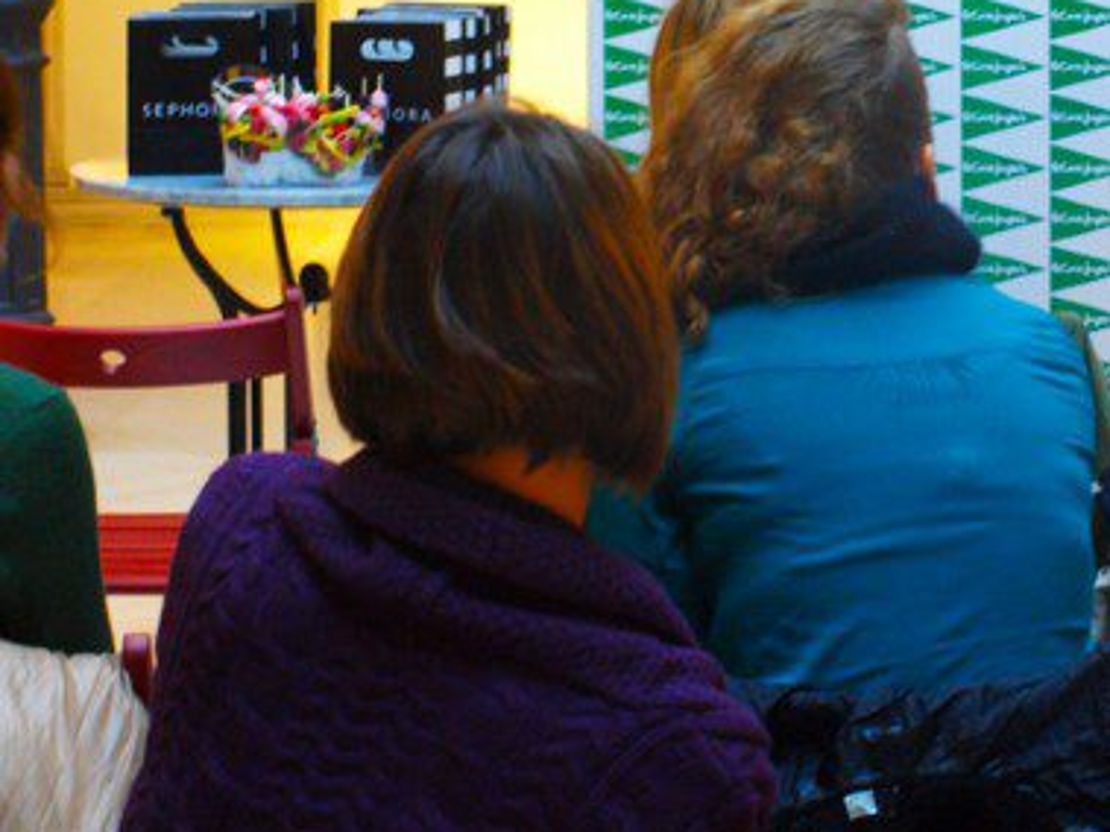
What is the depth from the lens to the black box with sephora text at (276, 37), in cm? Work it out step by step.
Opposite edges: (176, 9), (319, 9)
Real size across the line of sight ≈ 23.9 cm
Size in the image = 319 − 176 = 143 px
Focal length ≈ 3020 px
Depth = focal length × real size / size in the image = 3020 × 23.9 / 143 = 504.7 cm
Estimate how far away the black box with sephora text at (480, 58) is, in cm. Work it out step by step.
Opposite edges: (375, 9), (510, 9)
Real size across the line of sight ≈ 24.0 cm
Size in the image = 510 − 375 = 135 px
Depth = focal length × real size / size in the image = 3020 × 24.0 / 135 = 536.9 cm
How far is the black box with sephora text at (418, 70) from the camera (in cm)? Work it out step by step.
Opposite edges: (327, 78), (507, 78)
Real size across the line of sight ≈ 29.6 cm
Size in the image = 507 − 327 = 180 px
Depth = focal length × real size / size in the image = 3020 × 29.6 / 180 = 496.6 cm
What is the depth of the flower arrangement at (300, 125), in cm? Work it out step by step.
Opposite edges: (218, 132), (386, 132)
Real size across the line of sight ≈ 26.5 cm
Size in the image = 386 − 218 = 168 px
Depth = focal length × real size / size in the image = 3020 × 26.5 / 168 = 476.4 cm
